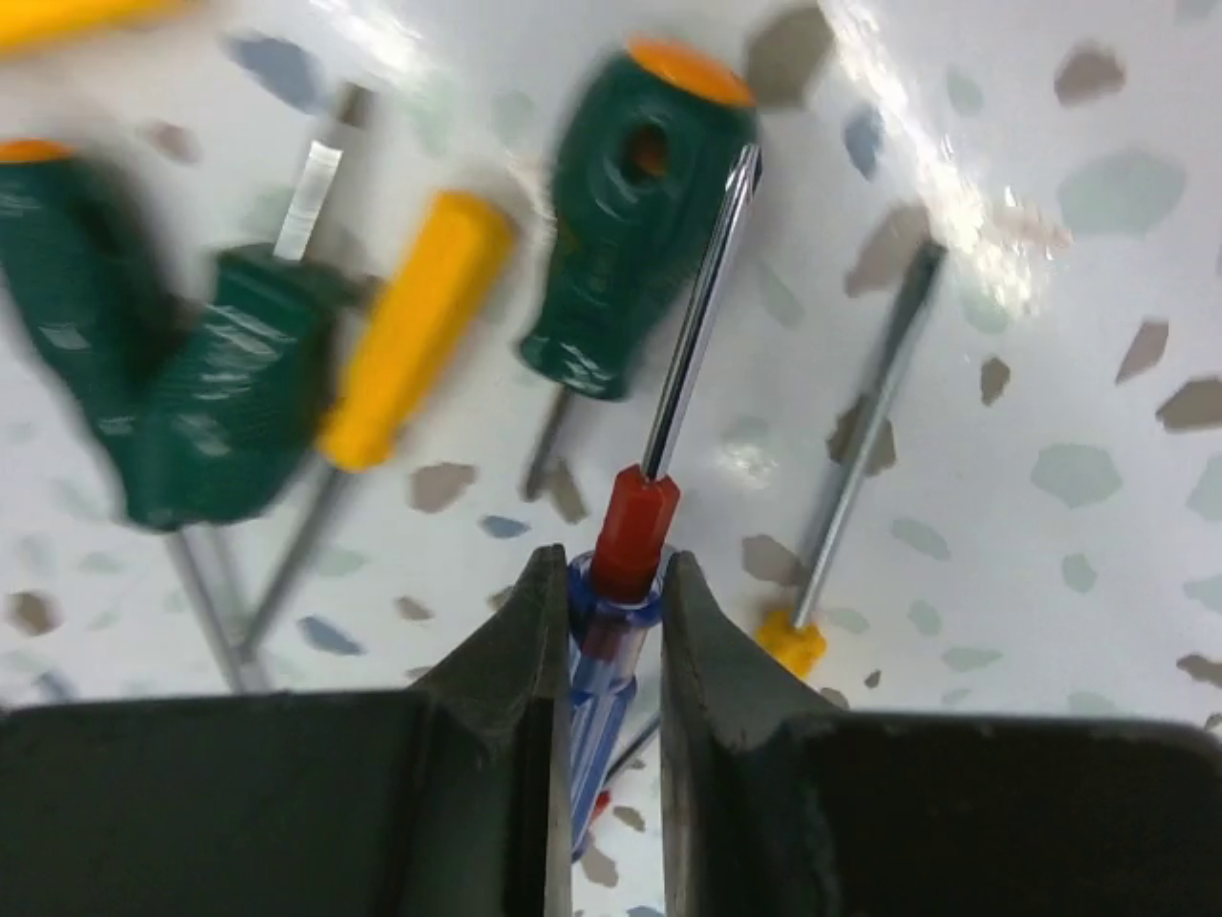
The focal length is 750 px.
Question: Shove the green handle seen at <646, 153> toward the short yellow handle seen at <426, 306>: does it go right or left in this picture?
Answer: left

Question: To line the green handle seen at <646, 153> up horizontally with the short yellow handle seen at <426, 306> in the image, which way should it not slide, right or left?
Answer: right

